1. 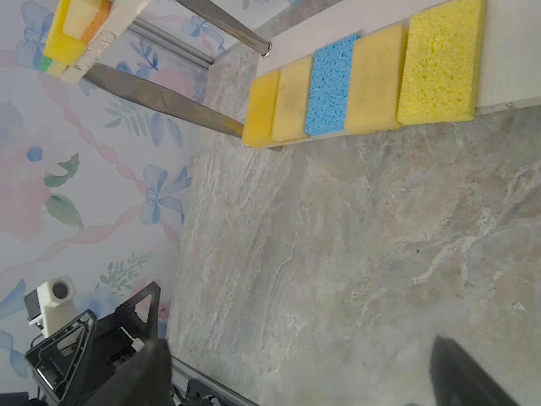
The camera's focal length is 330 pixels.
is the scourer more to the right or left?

Right

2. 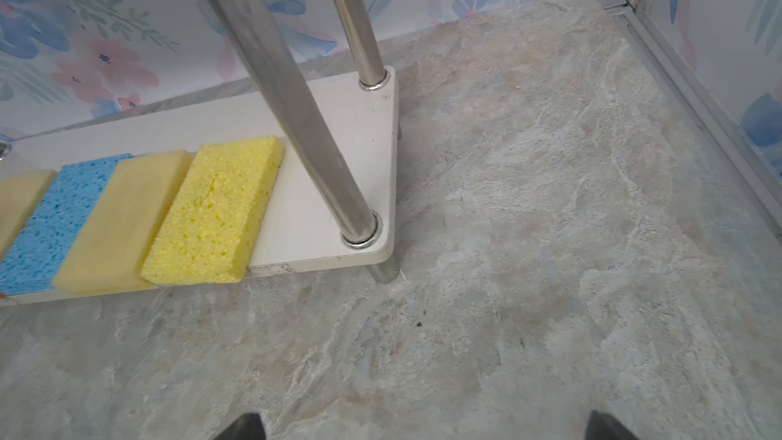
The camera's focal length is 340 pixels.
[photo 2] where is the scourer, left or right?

Left

